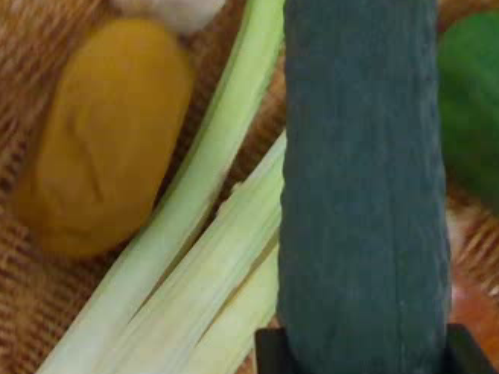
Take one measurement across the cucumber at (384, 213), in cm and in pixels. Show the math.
Physical span ≈ 3.2 cm
Opposite edges: (283, 216), (442, 212)
Span in the image = √((442 - 283)² + (216 - 212)²) = 159 px
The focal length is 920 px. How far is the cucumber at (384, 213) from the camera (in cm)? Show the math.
Distance from the camera = focal length × physical span / span in the image = 920 × 3.2 / 159 = 18.5 cm
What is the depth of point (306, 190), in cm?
18.5
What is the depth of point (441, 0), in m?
0.380
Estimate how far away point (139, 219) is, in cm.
33.5
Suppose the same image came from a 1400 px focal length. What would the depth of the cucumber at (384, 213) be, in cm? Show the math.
Distance from the camera = focal length × physical span / span in the image = 1400 × 3.2 / 159 = 28.2 cm
